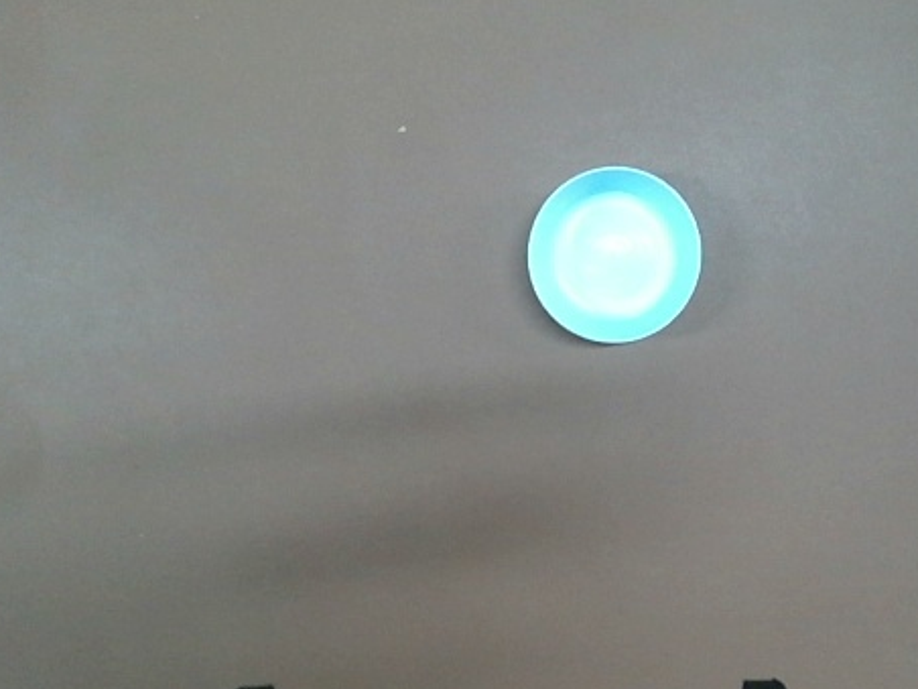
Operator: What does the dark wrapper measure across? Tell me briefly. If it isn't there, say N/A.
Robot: N/A
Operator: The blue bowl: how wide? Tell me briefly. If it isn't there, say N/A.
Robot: Around 0.126 meters across.
